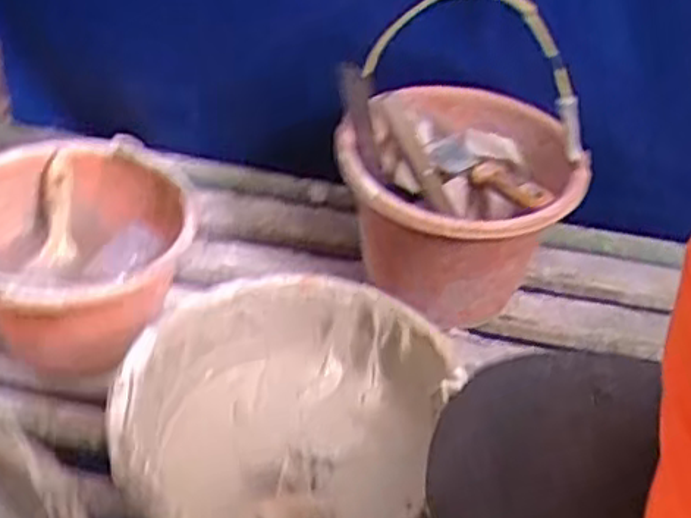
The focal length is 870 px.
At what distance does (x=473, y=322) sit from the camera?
999 mm

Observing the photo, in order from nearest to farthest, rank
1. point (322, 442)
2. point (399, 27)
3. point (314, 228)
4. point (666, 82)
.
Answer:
point (322, 442) < point (399, 27) < point (666, 82) < point (314, 228)

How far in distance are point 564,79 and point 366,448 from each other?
43.7 cm

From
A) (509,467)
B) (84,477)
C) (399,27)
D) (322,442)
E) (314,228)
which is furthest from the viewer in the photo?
(314,228)

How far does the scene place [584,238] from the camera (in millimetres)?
1156

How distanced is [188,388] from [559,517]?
42.1cm

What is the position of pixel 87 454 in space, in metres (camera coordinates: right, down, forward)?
(-0.255, 0.193, 0.868)

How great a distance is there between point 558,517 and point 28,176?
78.7 centimetres

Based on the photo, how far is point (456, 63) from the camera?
3.322 feet

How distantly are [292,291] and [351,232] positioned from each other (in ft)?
1.45

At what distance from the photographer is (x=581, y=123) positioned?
0.91 meters

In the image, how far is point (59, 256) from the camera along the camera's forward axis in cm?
97.4

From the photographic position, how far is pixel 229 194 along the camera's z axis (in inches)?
45.79

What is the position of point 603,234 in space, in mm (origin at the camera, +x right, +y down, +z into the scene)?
(352, -34, 1177)

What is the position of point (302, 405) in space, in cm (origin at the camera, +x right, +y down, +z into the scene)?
(-3.6, 12.6, 74.6)

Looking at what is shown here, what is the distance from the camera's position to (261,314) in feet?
2.48

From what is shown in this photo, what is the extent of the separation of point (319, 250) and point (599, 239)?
382mm

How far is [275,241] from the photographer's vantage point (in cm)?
113.5

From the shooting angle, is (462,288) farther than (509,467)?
Yes

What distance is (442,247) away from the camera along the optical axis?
0.89m

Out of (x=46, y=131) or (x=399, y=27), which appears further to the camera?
(x=46, y=131)
